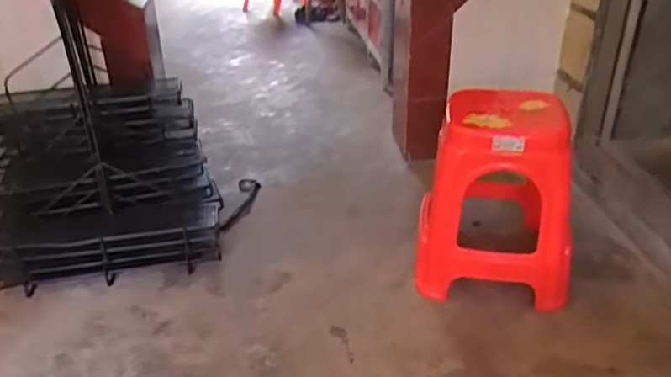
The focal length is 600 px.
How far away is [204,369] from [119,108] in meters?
0.864

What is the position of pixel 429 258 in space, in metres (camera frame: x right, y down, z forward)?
(0.251, 0.188, 1.609)

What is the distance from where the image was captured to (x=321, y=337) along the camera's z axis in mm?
1533

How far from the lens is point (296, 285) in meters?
1.678

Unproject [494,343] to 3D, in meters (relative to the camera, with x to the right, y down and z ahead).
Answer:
(0.391, 0.382, 1.484)

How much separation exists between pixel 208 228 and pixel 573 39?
1.398 m

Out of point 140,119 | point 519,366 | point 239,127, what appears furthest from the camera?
point 239,127

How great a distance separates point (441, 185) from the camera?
1.551 meters

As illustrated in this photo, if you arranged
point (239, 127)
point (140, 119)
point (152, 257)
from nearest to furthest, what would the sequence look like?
1. point (152, 257)
2. point (140, 119)
3. point (239, 127)

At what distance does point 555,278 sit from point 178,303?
1.005 metres

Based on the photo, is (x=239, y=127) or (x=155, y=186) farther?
(x=239, y=127)

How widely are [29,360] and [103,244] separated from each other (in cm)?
33.8

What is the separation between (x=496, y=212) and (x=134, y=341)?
44.56 inches

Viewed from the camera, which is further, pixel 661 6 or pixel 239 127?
pixel 239 127

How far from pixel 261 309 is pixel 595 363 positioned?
833mm

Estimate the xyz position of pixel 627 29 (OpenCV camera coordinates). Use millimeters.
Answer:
(880, -480, 1813)

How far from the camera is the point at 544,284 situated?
5.071ft

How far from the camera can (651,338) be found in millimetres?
1522

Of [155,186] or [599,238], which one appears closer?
[155,186]

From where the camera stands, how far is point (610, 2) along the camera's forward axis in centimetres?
181.5

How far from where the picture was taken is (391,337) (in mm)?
1524

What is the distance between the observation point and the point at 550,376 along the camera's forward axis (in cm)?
139.1

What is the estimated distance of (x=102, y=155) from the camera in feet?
6.615
